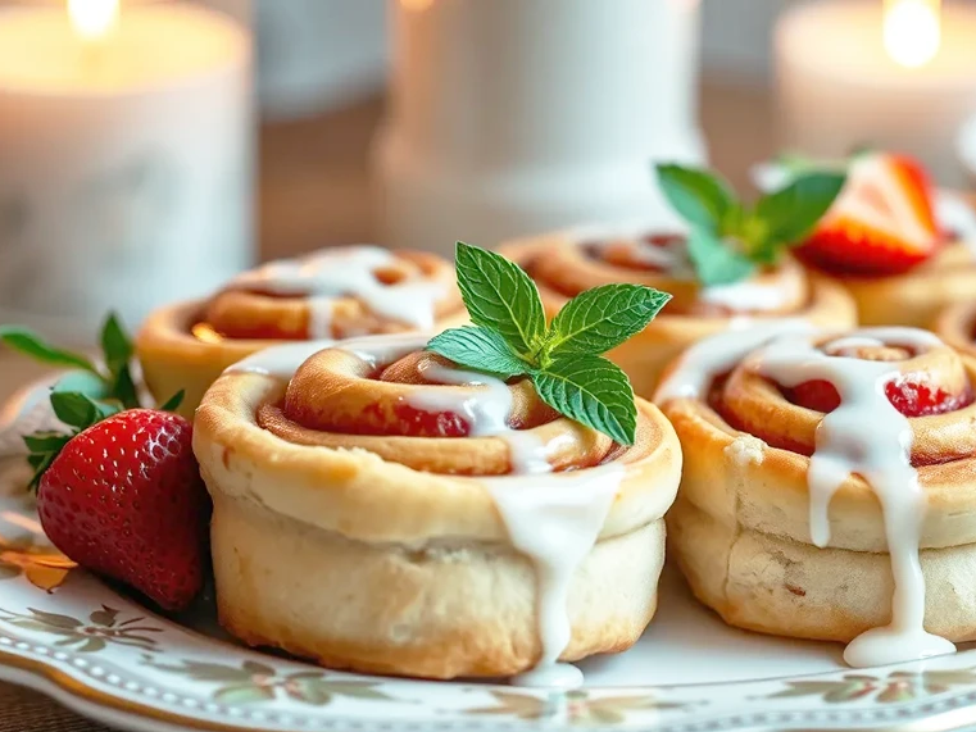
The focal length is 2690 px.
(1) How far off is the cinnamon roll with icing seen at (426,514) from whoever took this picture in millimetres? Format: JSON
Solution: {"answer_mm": 410}
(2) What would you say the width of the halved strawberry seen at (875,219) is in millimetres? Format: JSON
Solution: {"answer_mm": 29}
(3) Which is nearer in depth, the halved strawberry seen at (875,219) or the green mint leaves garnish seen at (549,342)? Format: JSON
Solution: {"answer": "green mint leaves garnish"}
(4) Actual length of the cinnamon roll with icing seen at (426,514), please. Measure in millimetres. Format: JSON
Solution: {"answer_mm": 74}
